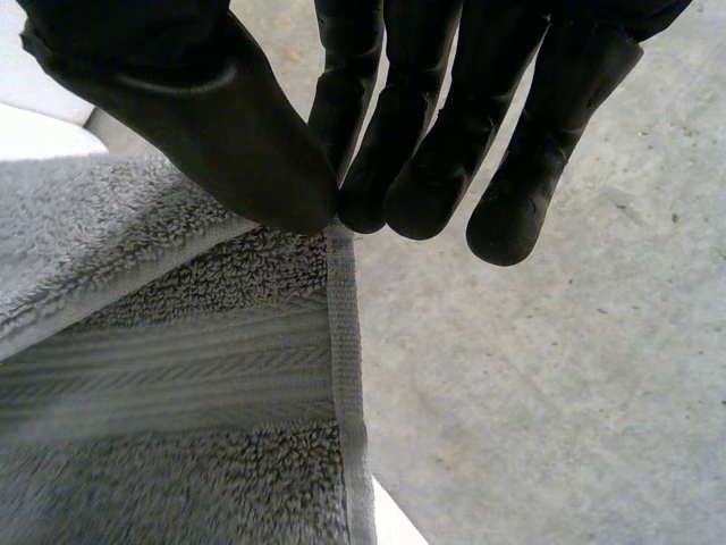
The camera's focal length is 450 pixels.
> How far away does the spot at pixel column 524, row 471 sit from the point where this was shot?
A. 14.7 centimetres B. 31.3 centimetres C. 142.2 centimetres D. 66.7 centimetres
D
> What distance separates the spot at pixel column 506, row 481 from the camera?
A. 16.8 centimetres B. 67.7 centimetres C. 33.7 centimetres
B
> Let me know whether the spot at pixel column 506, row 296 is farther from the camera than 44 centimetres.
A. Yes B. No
A
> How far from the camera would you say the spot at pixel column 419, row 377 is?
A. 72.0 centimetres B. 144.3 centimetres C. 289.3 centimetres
A
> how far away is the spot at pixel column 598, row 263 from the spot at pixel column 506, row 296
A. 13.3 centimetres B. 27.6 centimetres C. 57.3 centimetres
A
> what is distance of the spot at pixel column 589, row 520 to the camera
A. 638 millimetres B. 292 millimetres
A
